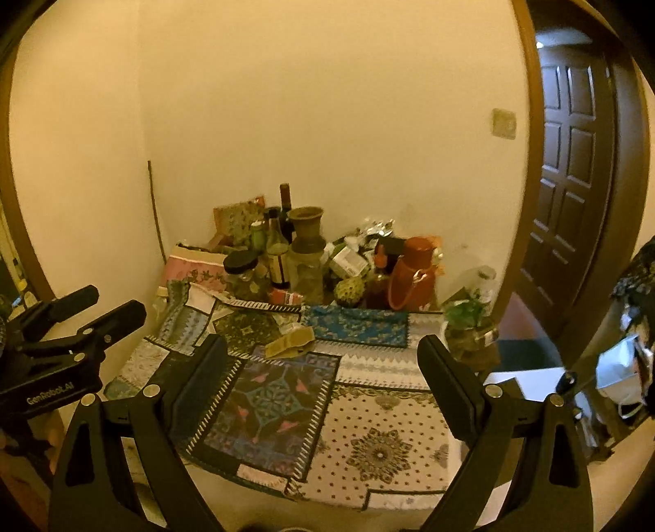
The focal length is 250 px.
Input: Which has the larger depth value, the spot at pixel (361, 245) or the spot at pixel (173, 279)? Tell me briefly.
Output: Farther: the spot at pixel (361, 245)
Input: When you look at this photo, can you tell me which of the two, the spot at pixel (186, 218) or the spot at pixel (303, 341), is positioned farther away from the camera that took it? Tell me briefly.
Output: The spot at pixel (186, 218) is farther.
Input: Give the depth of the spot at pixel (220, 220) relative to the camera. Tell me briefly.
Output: 0.910m, roughly.
